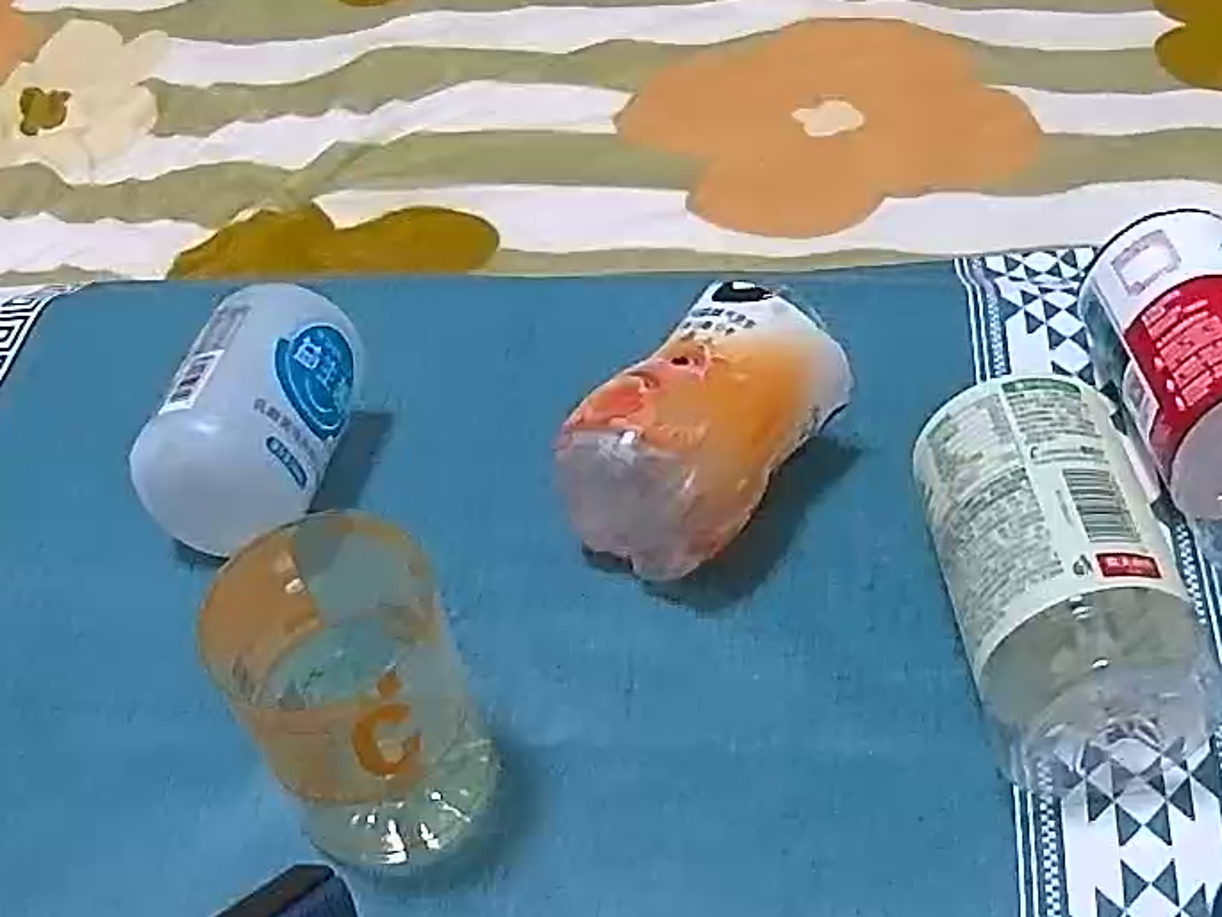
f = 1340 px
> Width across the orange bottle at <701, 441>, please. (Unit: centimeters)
About 5.4 cm, judging by the image.
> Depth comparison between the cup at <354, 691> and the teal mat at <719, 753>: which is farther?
The teal mat, it's more distant.
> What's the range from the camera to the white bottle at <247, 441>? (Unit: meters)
Around 0.374 m.
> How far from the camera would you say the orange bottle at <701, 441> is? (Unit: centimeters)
Roughly 36.7 cm.
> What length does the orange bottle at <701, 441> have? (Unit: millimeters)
That's around 96 mm.
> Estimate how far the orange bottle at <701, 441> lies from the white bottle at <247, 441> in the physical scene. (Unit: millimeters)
About 137 mm, straight-line.
